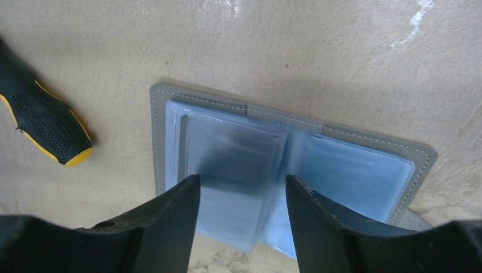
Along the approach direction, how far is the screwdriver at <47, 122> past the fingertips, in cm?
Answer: 3.1 cm
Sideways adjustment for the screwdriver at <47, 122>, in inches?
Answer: Left: 4.9 in
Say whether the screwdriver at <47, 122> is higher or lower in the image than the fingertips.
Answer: Higher
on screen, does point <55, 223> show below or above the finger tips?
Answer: Below
